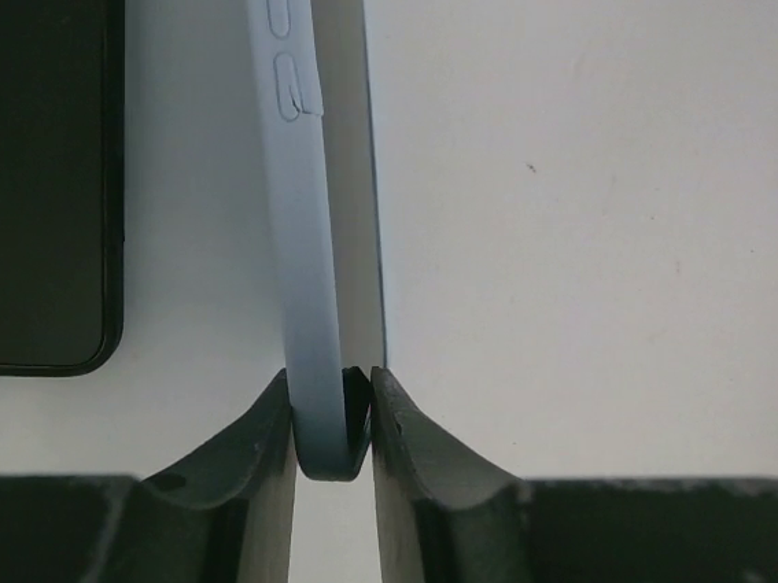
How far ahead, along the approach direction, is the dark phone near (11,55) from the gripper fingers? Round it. About 0.05 meters, forward only.
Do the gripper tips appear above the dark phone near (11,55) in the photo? No.
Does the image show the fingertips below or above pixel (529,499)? The fingertips appear above pixel (529,499) in the image.
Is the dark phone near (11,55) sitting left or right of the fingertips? Looks like left.
